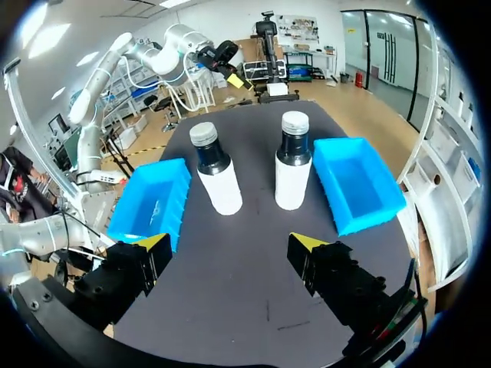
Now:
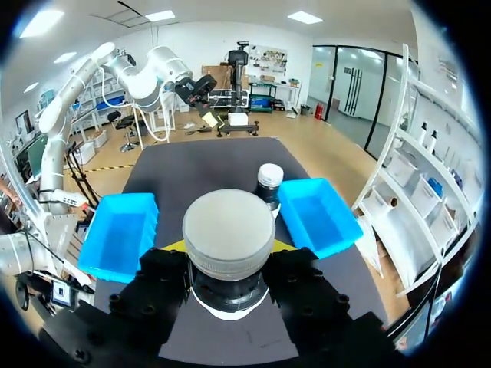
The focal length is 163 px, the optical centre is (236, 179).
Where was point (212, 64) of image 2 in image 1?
[242, 38]
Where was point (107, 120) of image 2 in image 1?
[144, 106]
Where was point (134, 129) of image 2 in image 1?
[173, 109]
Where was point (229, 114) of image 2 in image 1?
[268, 85]
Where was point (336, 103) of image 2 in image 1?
[375, 71]
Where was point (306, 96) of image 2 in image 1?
[344, 64]
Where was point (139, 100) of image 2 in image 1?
[165, 75]
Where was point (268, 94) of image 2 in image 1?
[305, 63]
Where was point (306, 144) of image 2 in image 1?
[349, 112]
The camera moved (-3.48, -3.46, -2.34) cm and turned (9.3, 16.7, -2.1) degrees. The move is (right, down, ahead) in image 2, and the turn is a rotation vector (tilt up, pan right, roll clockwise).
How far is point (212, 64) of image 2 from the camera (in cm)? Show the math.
Match in image 1: (242, 38)
Lens distortion: too large to triangulate
Depth ≈ 320.5 cm
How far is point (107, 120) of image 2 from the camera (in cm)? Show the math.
Match in image 1: (144, 106)
Lens distortion: too large to triangulate
Depth ≈ 302.0 cm
